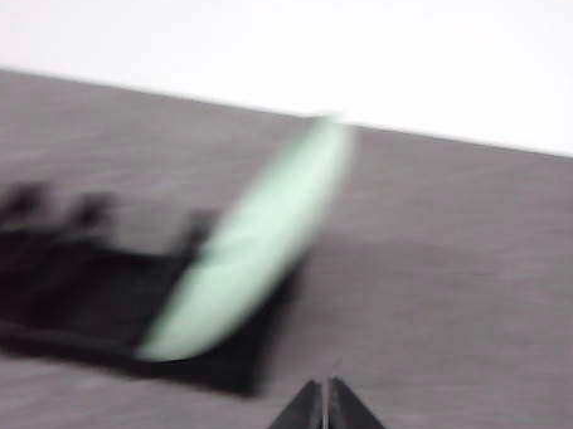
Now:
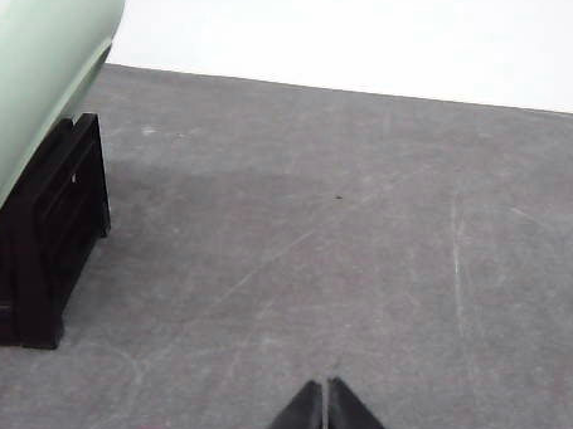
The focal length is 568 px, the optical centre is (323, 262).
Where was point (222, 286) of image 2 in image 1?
[380, 356]
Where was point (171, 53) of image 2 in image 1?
[354, 108]
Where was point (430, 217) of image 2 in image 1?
[567, 303]
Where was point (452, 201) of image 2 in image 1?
out of view
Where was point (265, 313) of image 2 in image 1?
[411, 386]
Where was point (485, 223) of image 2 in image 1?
out of view
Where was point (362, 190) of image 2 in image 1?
[507, 268]
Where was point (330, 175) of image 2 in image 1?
[480, 249]
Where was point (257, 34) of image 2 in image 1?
[431, 96]
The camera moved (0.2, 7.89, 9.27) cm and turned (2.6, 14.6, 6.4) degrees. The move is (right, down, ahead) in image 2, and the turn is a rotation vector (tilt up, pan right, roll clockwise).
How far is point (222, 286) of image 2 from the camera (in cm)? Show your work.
Same point in image 1: (380, 356)
Lens distortion: small
Corrected for the turn = (380, 356) rotated by (-2.6, -14.6, -6.4) degrees = (246, 384)
Parallax in y = 384 − 286 = 98 px
Pixels from centre = 384 − 262 = 122 px
Depth = (focal length × move down − pixels from centre × move ahead) ÷ parallax = (568 × 7.89 − 122 × 9.27) ÷ 98 = (4481.52 − 1130.94) ÷ 98 = 3350.58 ÷ 98 = 34.2 cm
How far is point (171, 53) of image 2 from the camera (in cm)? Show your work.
Same point in image 1: (354, 108)
Lens distortion: small
Corrected for the turn = (354, 108) rotated by (-2.6, -14.6, -6.4) degrees = (192, 138)
Parallax in y = 138 − 53 = 85 px
Pixels from centre = 138 − 262 = -124 px
Depth = (focal length × move down − pixels from centre × move ahead) ÷ parallax = (568 × 7.89 − (-124) × 9.27) ÷ 85 = (4481.52 − (-1149.48)) ÷ 85 = 5631 ÷ 85 = 66.2 cm
